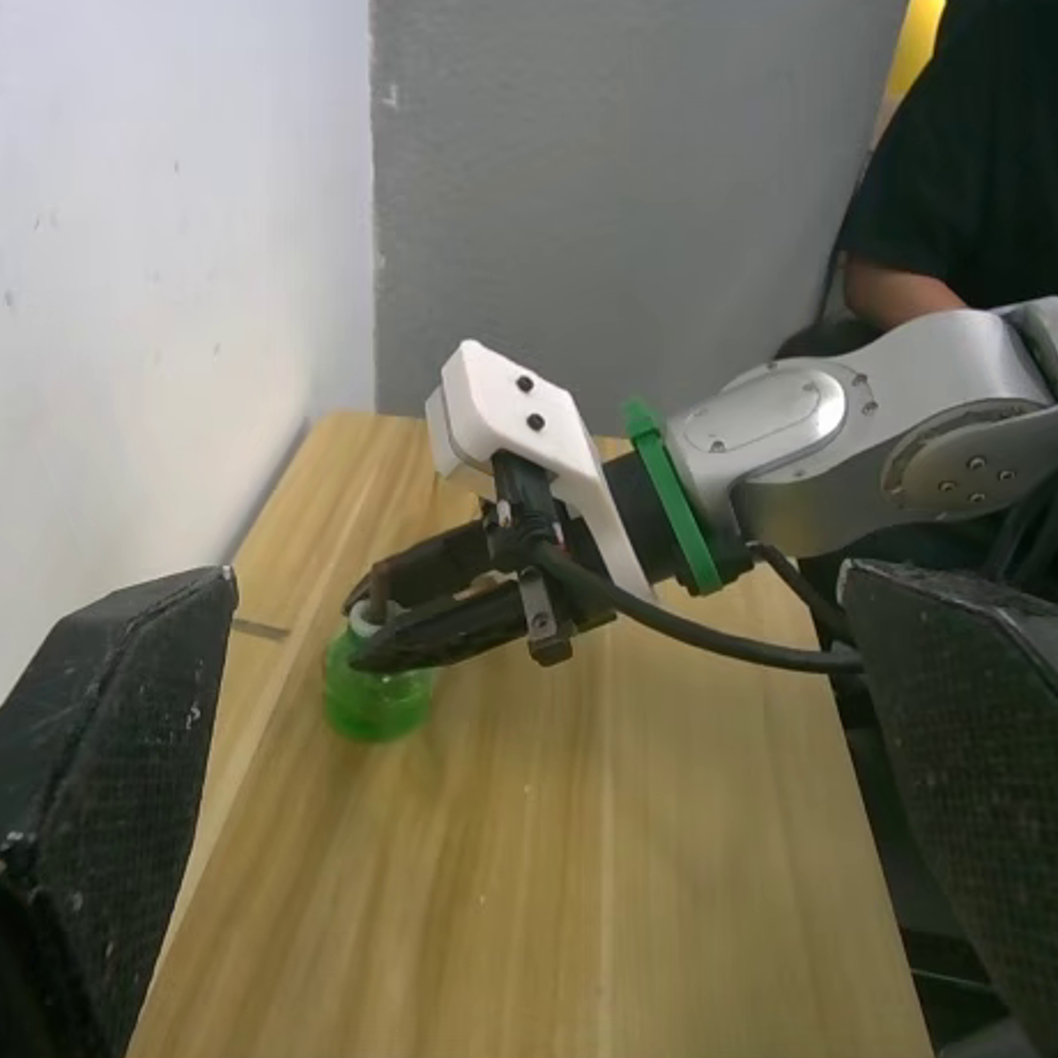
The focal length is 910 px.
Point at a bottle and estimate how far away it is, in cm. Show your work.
Pixel: (373, 698)
Opposite edges: (325, 671), (424, 721)
Size in the image = sqrt((424 - 325)**2 + (721 - 671)**2) = 111 px
Actual size ~ 4.3 cm
Distance from the camera = focal length * actual size / size in the image = 910 * 4.3 / 111 = 35.3 cm
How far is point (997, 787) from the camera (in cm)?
7.5
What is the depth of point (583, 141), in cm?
67.4
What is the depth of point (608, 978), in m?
0.28
